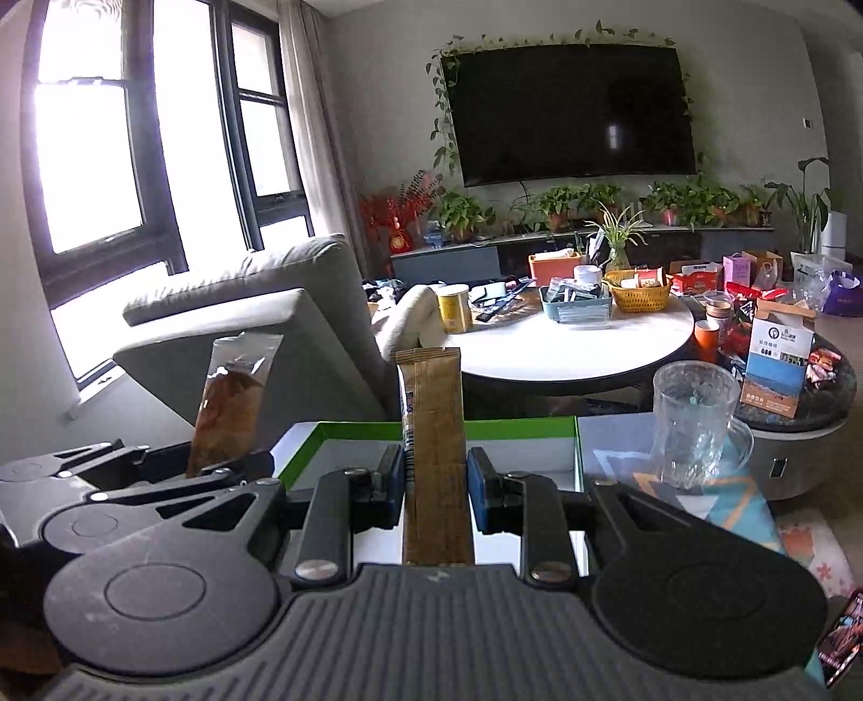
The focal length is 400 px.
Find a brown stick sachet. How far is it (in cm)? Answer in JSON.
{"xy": [435, 432], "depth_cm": 13.1}
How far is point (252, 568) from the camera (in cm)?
5.3
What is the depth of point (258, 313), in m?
0.61
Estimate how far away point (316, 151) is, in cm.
212.3
